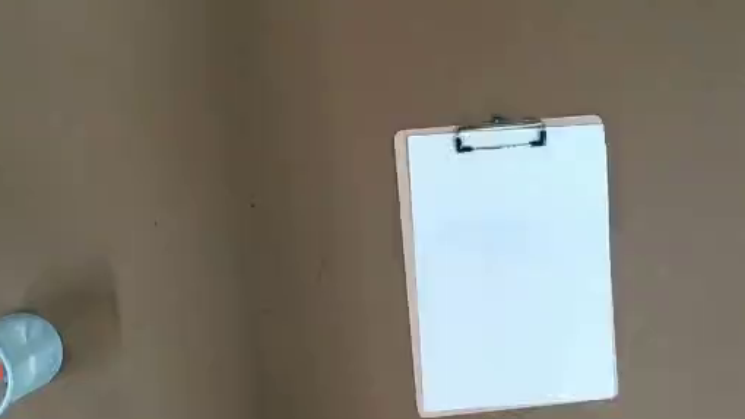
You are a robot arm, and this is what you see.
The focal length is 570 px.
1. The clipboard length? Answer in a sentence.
It comes to about 314 millimeters.
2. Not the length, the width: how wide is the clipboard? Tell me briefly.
About 219 millimeters across.
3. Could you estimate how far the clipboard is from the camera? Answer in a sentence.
The camera is 598 millimeters from the clipboard.
